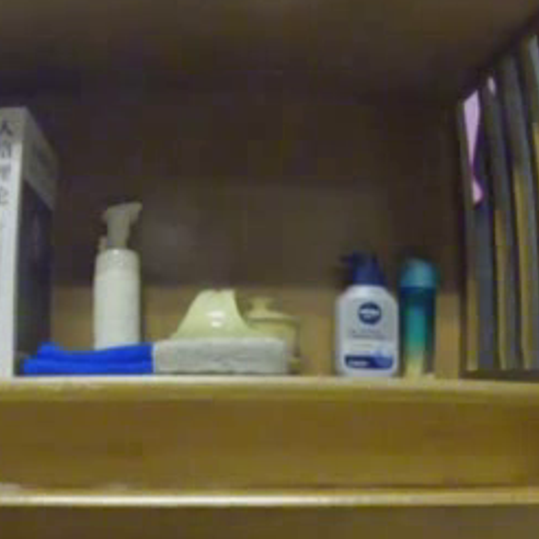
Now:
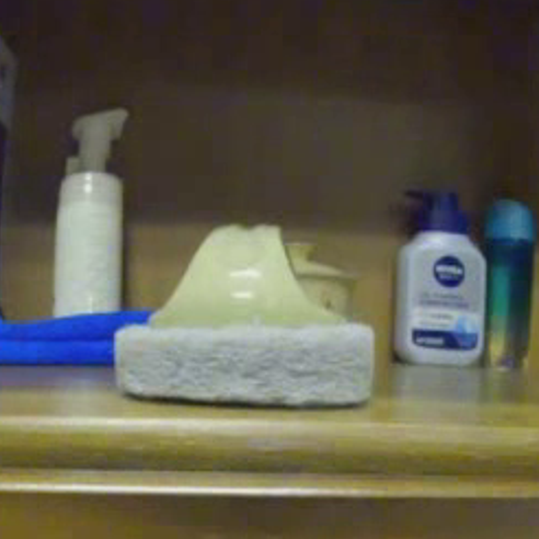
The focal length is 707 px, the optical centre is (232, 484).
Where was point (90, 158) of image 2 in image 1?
[116, 238]
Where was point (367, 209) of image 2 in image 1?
[312, 270]
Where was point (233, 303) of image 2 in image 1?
[216, 328]
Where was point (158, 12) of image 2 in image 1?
[158, 121]
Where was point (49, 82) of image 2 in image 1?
[78, 177]
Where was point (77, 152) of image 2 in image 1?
[106, 233]
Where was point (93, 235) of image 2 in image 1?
[119, 293]
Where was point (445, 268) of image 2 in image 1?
[367, 311]
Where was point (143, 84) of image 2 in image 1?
[150, 180]
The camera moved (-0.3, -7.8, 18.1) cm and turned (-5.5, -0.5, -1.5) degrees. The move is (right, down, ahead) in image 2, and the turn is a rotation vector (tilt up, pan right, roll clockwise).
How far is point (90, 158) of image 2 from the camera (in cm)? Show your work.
Match in image 1: (116, 238)
Lens distortion: too large to triangulate
Depth by eye ~ 44.6 cm
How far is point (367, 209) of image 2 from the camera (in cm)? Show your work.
Match in image 1: (312, 270)
Lens distortion: too large to triangulate
Depth by eye ~ 49.3 cm
